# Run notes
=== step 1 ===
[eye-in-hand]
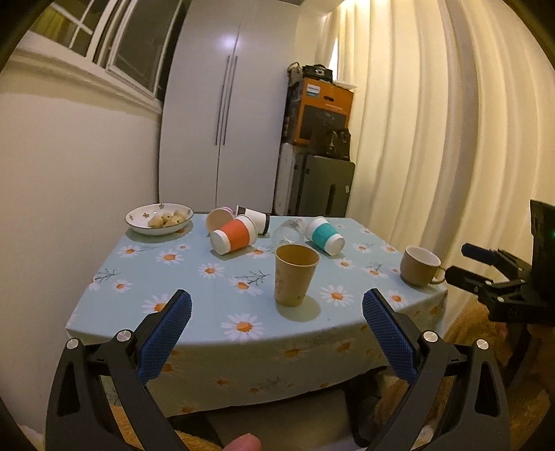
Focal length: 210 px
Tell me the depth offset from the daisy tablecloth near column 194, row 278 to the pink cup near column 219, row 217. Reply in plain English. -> It's 155 millimeters deeper.
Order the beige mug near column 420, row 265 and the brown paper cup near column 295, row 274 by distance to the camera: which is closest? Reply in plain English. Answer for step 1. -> The brown paper cup, I think.
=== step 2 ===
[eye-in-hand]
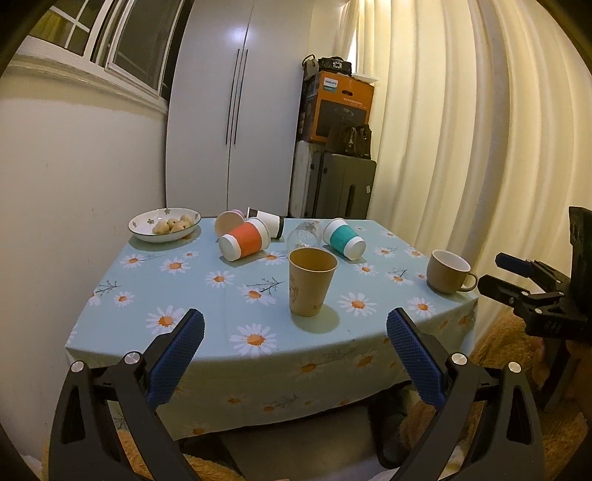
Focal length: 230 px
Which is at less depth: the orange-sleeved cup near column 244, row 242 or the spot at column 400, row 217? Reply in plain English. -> the orange-sleeved cup near column 244, row 242
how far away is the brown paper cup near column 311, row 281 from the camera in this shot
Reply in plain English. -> The brown paper cup near column 311, row 281 sits about 301 millimeters away.
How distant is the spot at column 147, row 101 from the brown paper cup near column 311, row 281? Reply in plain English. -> My estimate is 1358 millimeters.
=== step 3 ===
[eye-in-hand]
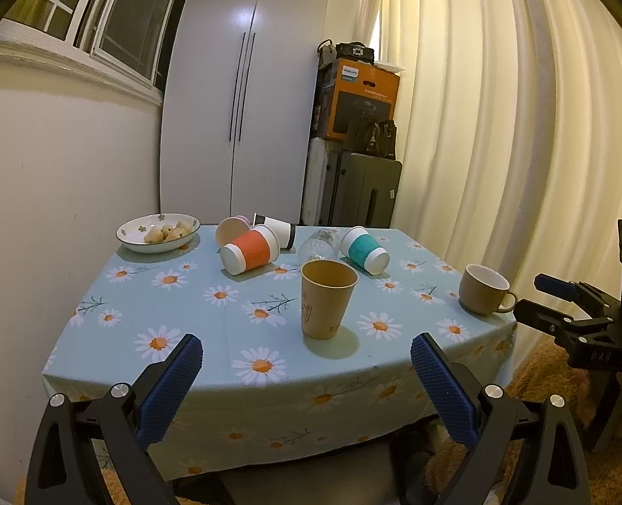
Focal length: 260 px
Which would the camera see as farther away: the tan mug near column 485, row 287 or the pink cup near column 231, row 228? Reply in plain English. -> That's the pink cup.
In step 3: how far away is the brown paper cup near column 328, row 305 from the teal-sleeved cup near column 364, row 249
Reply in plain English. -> The distance is about 238 millimeters.
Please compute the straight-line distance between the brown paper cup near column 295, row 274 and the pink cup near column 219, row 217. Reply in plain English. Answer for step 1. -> I'd say 298 millimeters.
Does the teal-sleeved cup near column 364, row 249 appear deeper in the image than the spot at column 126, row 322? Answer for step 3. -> Yes.
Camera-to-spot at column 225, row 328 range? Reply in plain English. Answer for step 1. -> 277 millimeters or so.
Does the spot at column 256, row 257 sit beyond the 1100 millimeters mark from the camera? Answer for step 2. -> No.
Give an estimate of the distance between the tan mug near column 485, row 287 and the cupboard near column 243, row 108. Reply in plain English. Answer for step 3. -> Looks like 1677 millimeters.
